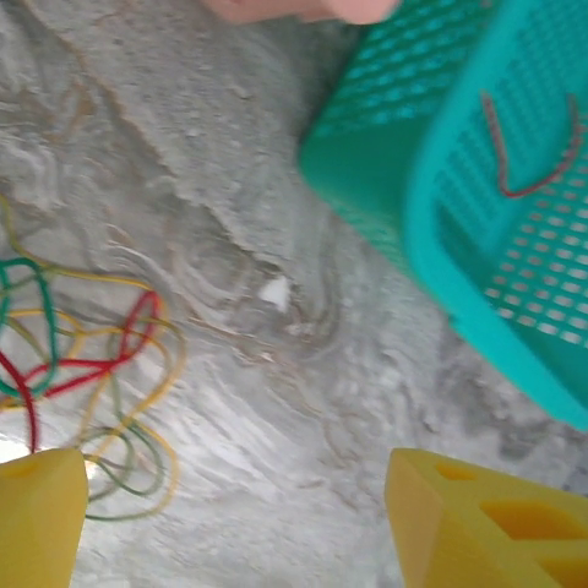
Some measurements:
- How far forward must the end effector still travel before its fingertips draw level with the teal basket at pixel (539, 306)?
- 22.2 cm
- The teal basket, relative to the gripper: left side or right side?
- Right
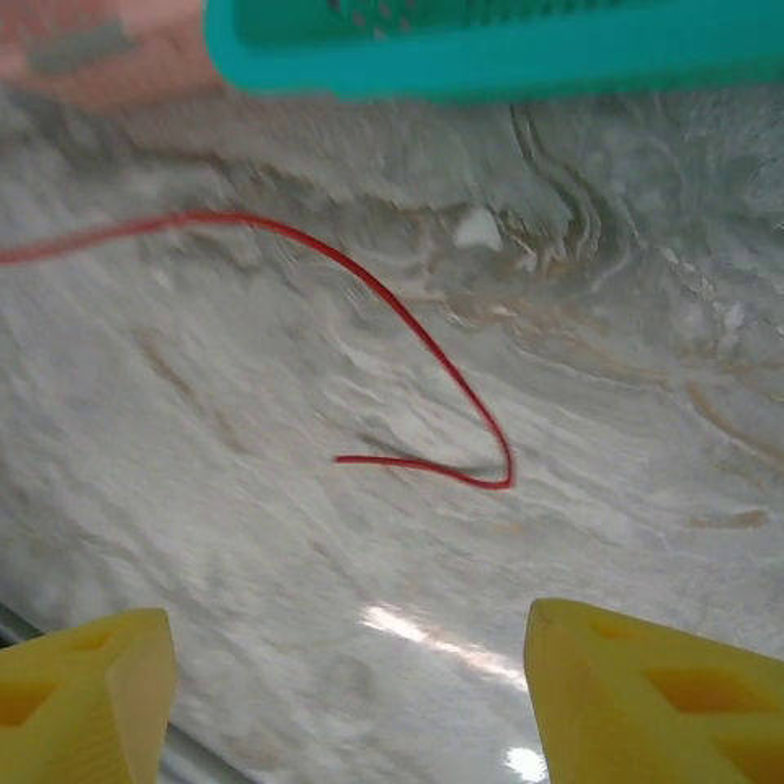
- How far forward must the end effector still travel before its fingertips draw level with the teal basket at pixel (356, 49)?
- 14.4 cm
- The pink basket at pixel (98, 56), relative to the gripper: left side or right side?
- Left
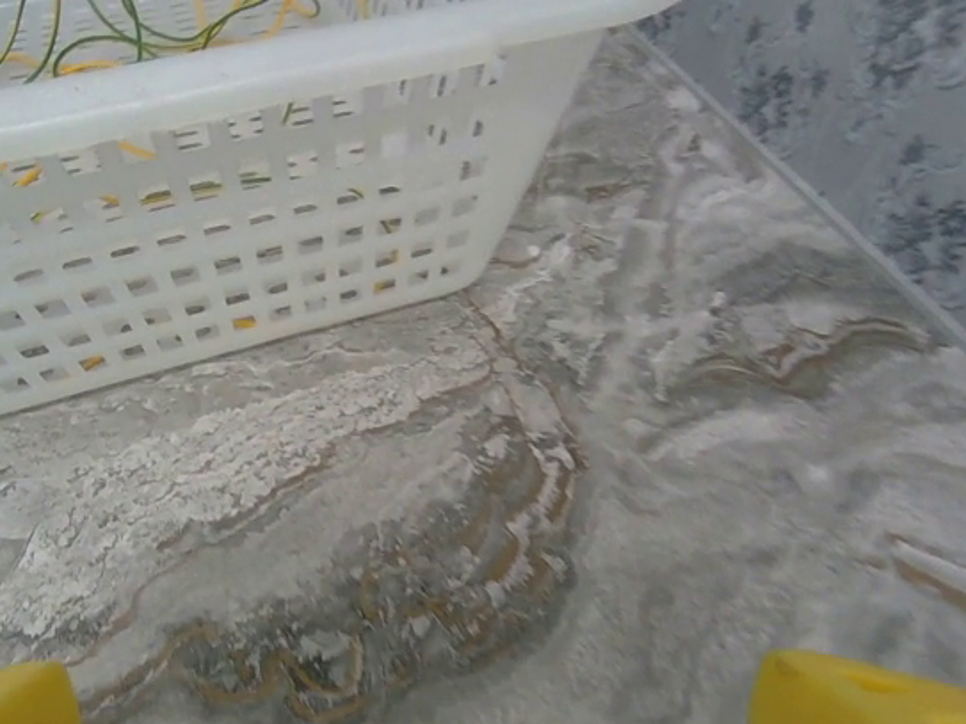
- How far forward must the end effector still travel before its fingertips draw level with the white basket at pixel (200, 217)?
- 8.7 cm
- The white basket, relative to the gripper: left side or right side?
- Left
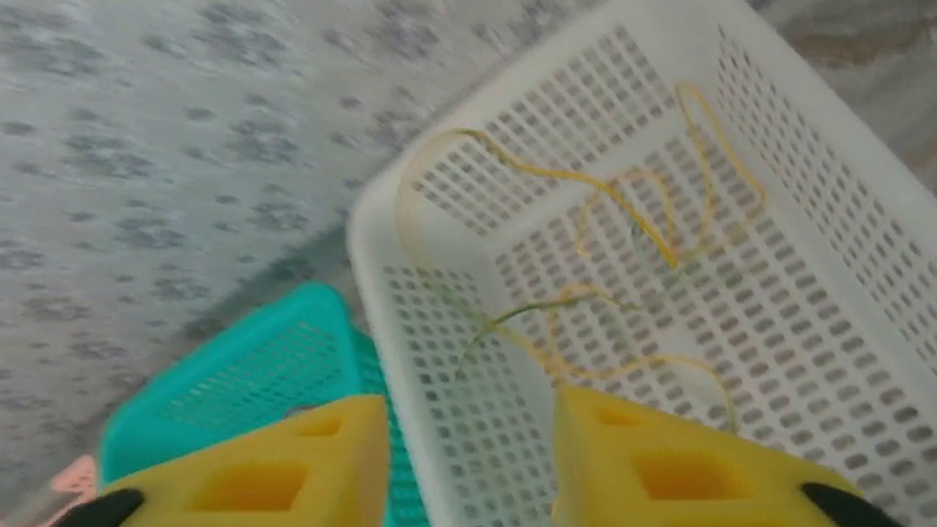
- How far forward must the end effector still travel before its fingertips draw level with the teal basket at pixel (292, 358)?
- 29.5 cm
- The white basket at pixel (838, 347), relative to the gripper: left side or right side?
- Right
